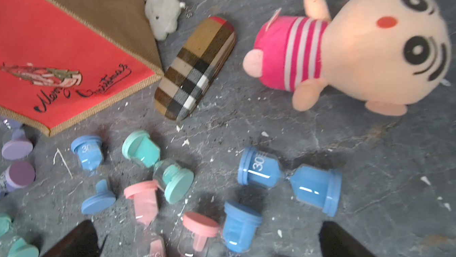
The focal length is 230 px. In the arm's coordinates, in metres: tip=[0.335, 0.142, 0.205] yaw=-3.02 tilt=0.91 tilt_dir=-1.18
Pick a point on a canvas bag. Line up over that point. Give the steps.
Canvas bag: pixel (25, 6)
Going straight down, the gripper lands at: (269, 214)
Error right in the picture ≈ -0.191 m
Error up in the picture ≈ 0.171 m
Picture right, in the arm's axes = (cos(yaw), sin(yaw)) = (cos(-3.02), sin(-3.02)) = (-0.993, -0.121)
Picture up, in the arm's axes = (-sin(yaw), cos(yaw)) = (0.121, -0.993)
Move = error right × picture right + error up × picture up = -0.191 × (-0.993, -0.121) + 0.171 × (0.121, -0.993) = (0.210, -0.147) m
Goal = tip + move = (0.335, 0.142) + (0.210, -0.147) = (0.545, -0.005) m
Distance to move = √(0.210² + (-0.147)²) = 0.256 m
Lined up already (within 0.02 m)? 0.256 ≥ 0.02, so no
